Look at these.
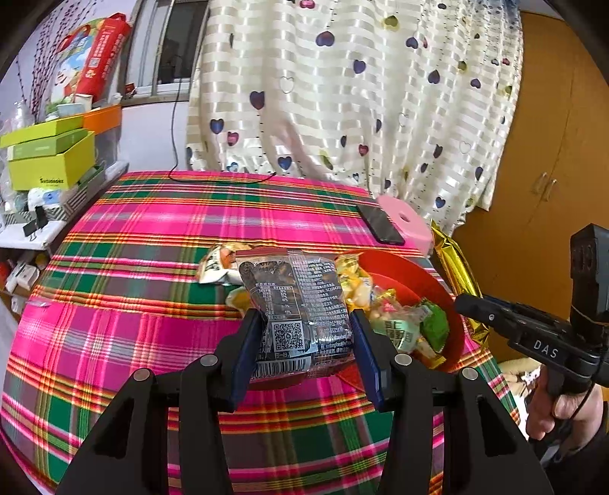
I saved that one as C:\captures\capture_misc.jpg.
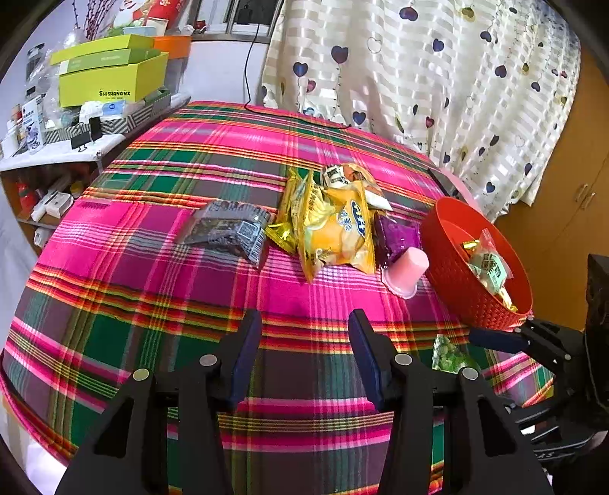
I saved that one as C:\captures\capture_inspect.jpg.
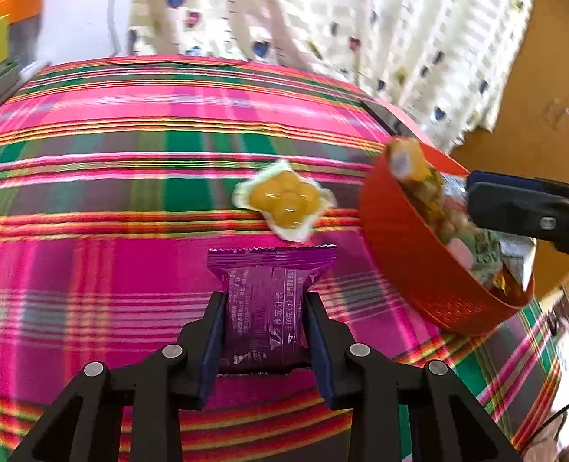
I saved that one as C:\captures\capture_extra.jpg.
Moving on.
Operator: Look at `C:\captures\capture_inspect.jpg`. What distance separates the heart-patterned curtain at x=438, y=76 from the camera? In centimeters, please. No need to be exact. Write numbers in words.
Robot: Fifty-one centimetres
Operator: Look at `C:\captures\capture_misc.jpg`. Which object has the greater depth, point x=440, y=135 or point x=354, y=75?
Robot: Point x=440, y=135
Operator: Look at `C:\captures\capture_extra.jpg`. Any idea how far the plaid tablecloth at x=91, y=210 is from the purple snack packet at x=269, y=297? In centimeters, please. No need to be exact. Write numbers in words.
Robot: Fourteen centimetres
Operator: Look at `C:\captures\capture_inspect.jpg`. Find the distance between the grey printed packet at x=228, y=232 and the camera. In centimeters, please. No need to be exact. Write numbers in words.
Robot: Nineteen centimetres
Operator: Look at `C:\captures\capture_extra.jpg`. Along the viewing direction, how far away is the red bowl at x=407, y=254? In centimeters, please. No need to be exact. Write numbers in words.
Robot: Seventeen centimetres
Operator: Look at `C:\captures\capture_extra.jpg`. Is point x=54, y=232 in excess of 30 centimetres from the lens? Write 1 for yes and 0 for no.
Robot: 0
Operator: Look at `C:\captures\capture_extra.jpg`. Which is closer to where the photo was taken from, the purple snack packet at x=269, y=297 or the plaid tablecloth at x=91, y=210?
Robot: The purple snack packet
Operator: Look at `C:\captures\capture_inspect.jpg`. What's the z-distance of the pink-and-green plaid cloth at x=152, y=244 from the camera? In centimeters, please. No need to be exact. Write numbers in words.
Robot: Nineteen centimetres
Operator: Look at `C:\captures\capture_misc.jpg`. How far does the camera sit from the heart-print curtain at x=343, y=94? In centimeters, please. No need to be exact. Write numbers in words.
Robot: Fifty-nine centimetres
